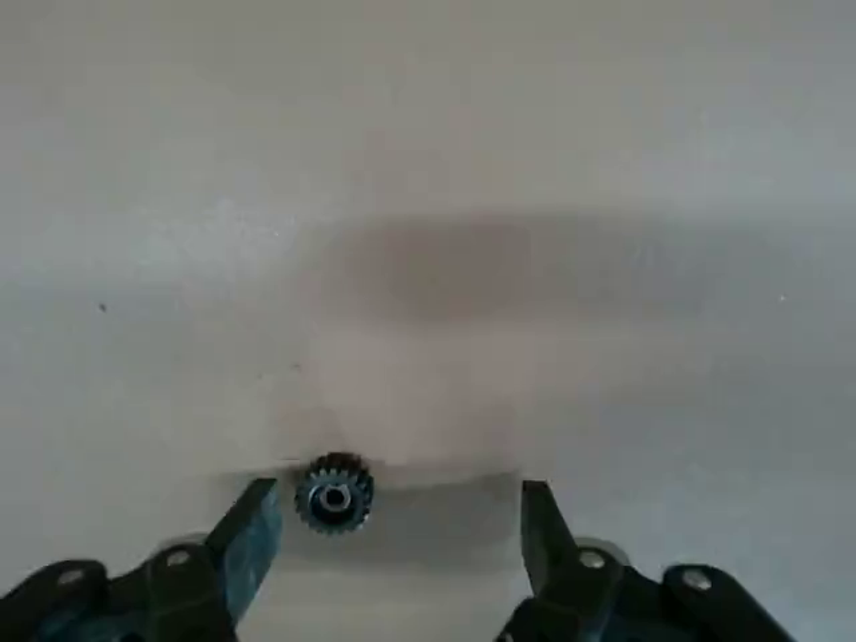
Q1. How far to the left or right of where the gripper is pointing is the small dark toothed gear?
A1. 1.9 cm left.

